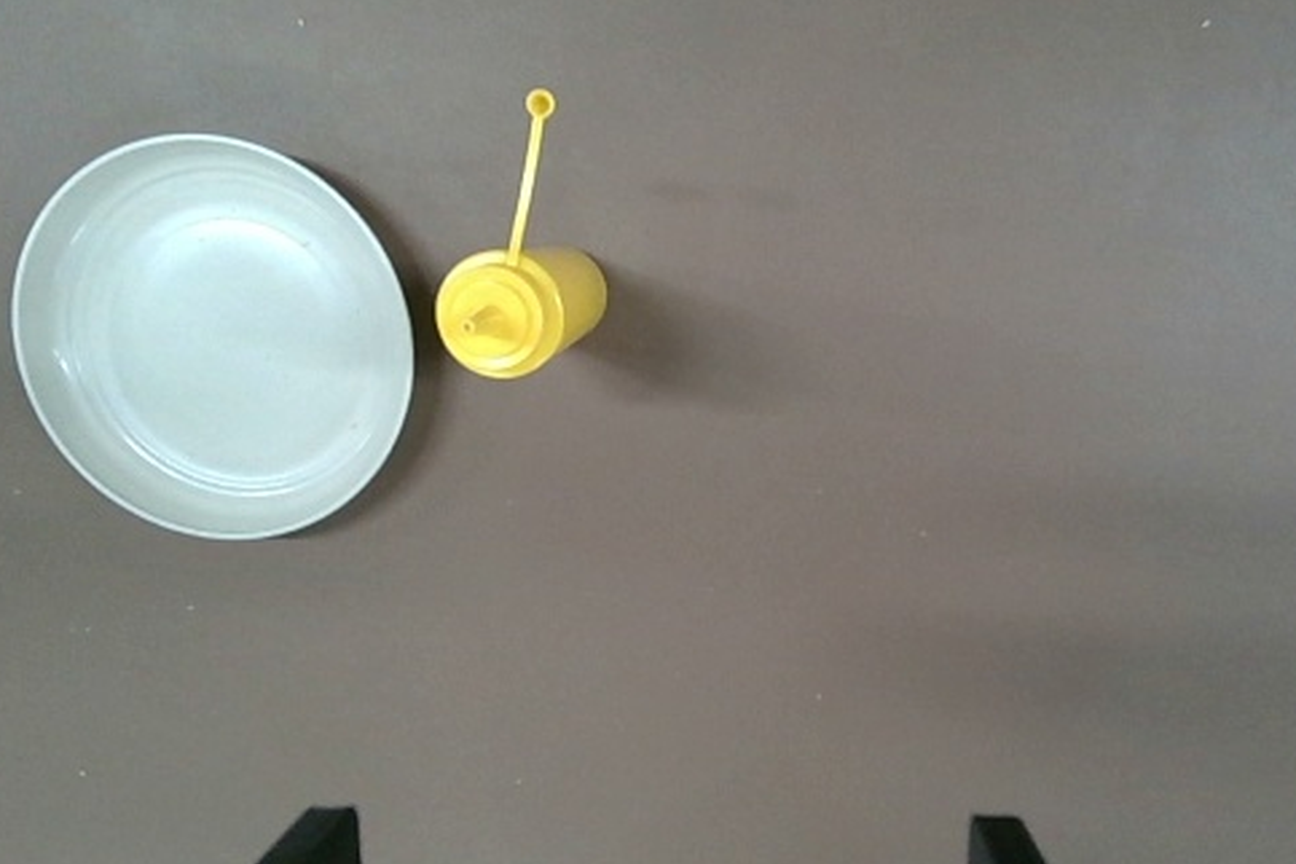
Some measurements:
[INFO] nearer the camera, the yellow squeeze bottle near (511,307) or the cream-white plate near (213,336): yellow squeeze bottle
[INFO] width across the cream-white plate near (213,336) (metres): 0.197
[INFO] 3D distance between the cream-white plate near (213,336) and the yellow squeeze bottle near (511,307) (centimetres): 23.7
